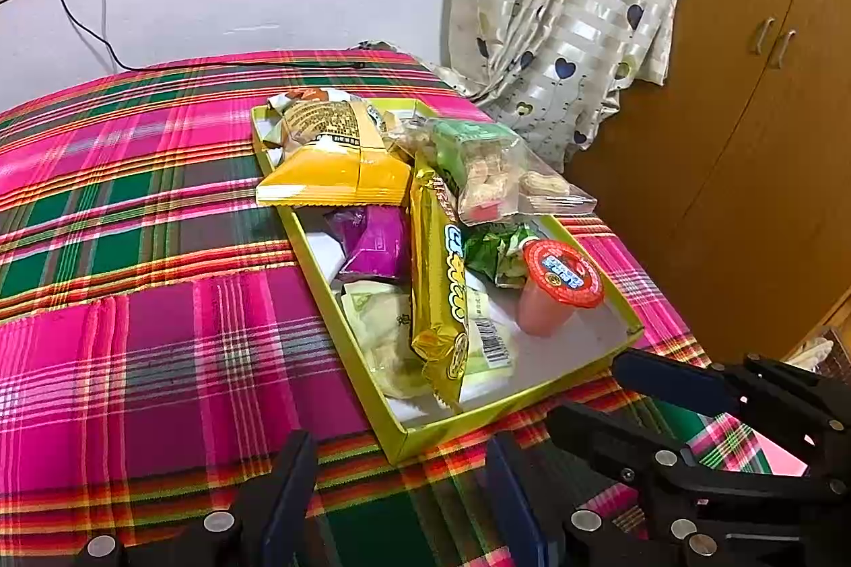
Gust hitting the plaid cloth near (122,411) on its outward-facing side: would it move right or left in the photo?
Right
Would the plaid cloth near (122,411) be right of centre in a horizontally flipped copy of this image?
Yes
